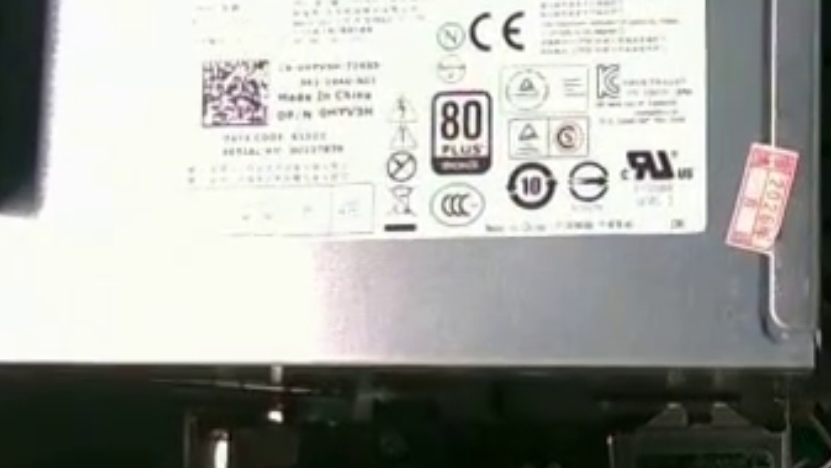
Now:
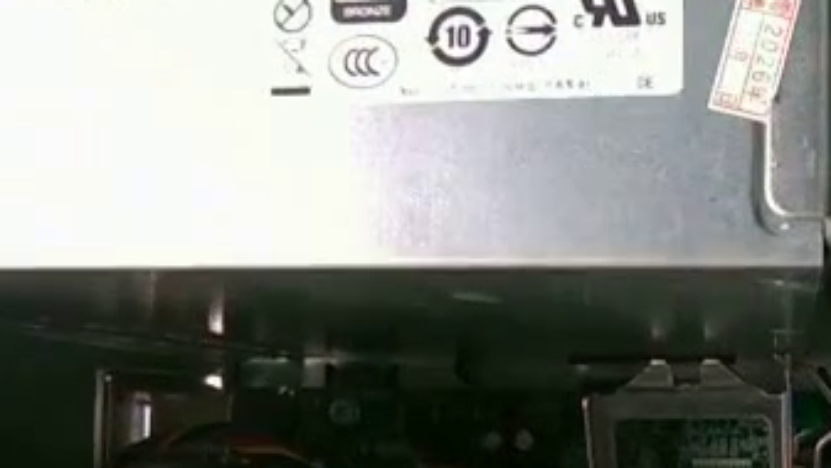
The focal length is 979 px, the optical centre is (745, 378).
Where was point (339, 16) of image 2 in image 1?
[438, 168]
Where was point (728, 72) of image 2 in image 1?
[741, 216]
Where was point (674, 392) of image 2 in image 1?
[688, 431]
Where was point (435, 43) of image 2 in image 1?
[513, 190]
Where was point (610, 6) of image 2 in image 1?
[649, 163]
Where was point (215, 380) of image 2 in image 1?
[276, 415]
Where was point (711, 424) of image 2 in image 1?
[719, 457]
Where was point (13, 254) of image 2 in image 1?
[182, 354]
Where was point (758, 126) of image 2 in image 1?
[764, 258]
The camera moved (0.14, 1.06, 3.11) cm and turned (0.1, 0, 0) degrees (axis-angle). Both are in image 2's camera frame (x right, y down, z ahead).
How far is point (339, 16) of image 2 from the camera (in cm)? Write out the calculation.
Same point in image 1: (438, 168)
Lens distortion: small
Without the rotation = (438, 168) rotated by (-0.1, 0, 0) degrees = (438, 170)
Disparity in y = 170 - 16 = 154 px
Pixels from centre = 170 - 378 = -208 px
Depth = (focal length · move down - pixels from centre · move ahead) / disparity = (979 · 1.06 - (-208) · 3.11) / 154 = (1037.74 - (-646.88)) / 154 = 1684.62 / 154 = 10.9 cm
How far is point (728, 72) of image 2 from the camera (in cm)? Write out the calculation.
Same point in image 1: (741, 216)
Lens distortion: small
Without the rotation = (741, 216) rotated by (-0.1, 0, 0) degrees = (741, 218)
Disparity in y = 218 - 72 = 146 px
Pixels from centre = 218 - 378 = -160 px
Depth = (focal length · move down - pixels from centre · move ahead) / disparity = (979 · 1.06 - (-160) · 3.11) / 146 = (1037.74 - (-497.6)) / 146 = 1535.34 / 146 = 10.5 cm
